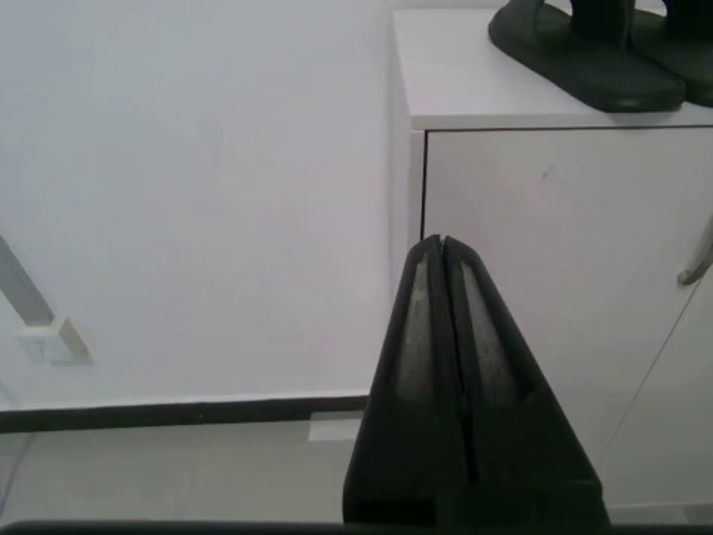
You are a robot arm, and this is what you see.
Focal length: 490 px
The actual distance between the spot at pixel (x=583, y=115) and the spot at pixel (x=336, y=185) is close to 351 millimetres.
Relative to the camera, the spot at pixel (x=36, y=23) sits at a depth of 500 millimetres.
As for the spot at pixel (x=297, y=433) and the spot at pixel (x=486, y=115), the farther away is the spot at pixel (x=297, y=433).
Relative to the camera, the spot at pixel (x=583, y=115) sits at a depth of 278 millimetres.
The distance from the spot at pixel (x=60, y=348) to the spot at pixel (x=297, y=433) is 391 millimetres.
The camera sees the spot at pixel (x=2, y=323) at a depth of 736 millimetres.
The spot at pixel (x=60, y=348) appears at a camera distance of 736 millimetres.
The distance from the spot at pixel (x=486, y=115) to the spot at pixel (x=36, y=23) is 471 millimetres.
